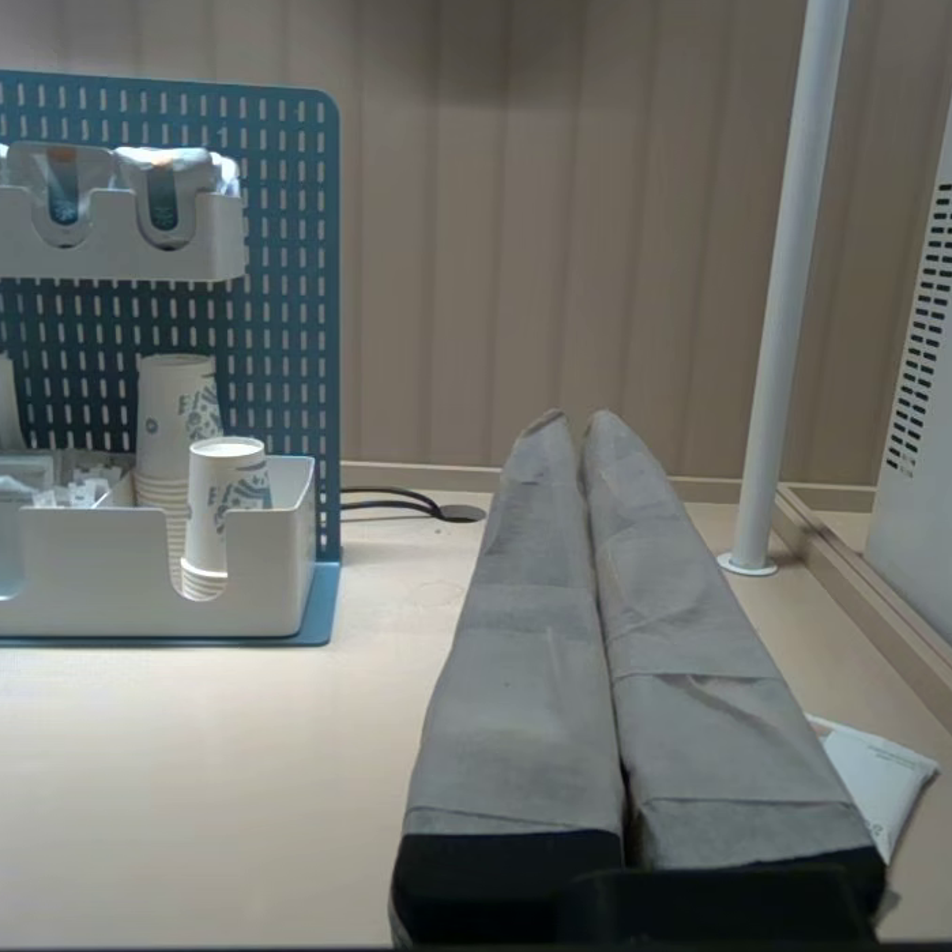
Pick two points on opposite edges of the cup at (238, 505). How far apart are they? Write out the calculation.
Physical size ≈ 5.7 cm
Edges: (188, 503), (271, 507)
Size in pixels = √((271 - 188)² + (507 - 503)²) = 83 px
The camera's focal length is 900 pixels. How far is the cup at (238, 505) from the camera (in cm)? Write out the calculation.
Depth = focal length × physical size / size in pixels = 900 × 5.7 / 83 = 61.8 cm
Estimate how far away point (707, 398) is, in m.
1.014
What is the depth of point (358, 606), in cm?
72.9
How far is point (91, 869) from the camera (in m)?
0.431
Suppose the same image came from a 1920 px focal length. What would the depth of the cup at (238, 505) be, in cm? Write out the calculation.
Depth = focal length × physical size / size in pixels = 1920 × 5.7 / 83 = 131.9 cm
